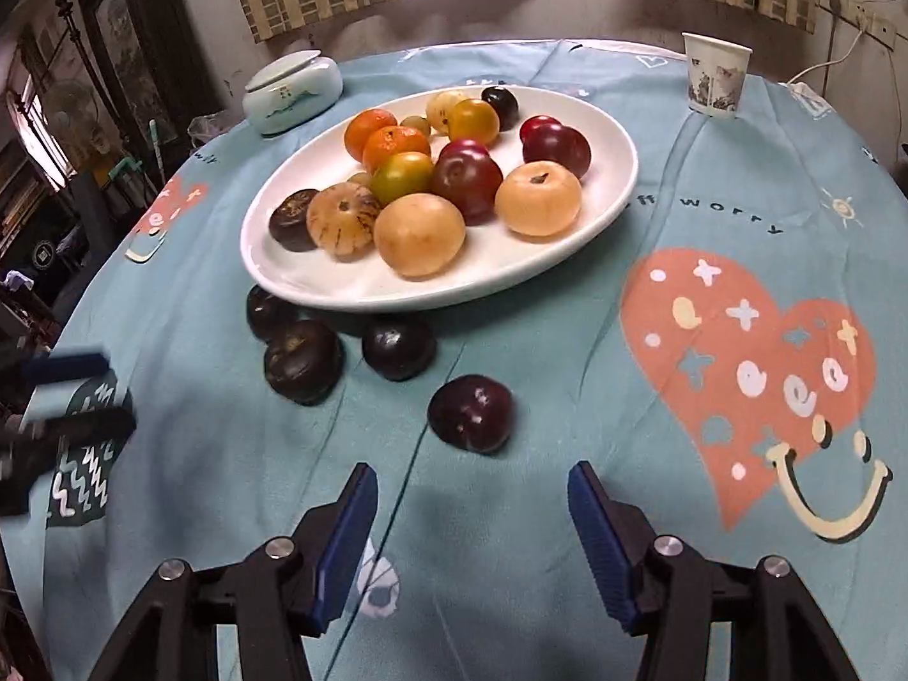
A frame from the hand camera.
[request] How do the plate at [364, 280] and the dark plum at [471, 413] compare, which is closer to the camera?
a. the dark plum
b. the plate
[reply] a.
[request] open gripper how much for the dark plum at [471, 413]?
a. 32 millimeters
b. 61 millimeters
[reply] a.
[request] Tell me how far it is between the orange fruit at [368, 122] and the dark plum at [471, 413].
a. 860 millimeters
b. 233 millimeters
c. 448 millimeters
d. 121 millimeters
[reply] b.
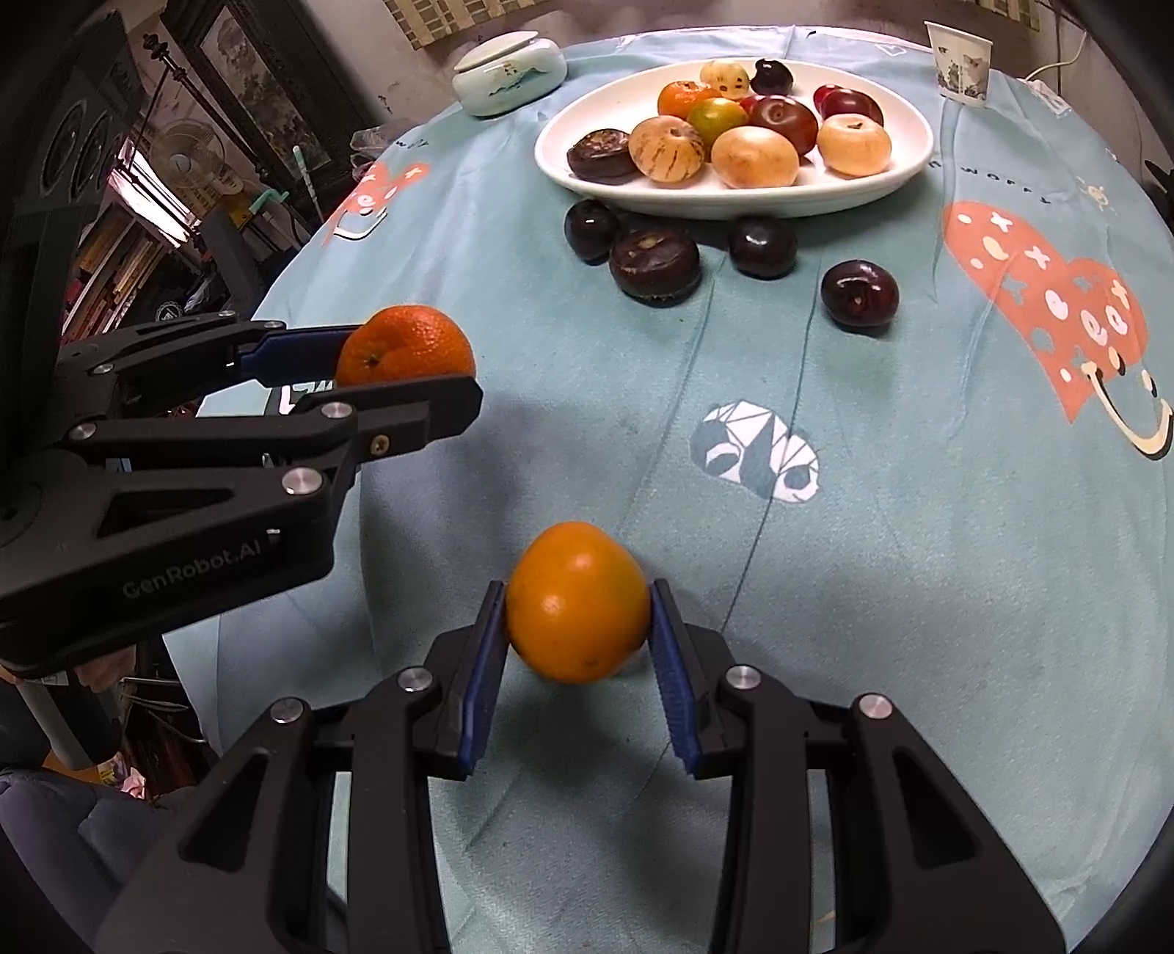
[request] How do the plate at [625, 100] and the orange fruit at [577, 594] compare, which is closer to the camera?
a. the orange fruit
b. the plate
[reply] a.
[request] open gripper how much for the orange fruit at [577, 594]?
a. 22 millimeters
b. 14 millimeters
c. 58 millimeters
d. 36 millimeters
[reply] d.
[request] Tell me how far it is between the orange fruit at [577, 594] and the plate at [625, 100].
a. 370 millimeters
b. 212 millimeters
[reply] a.
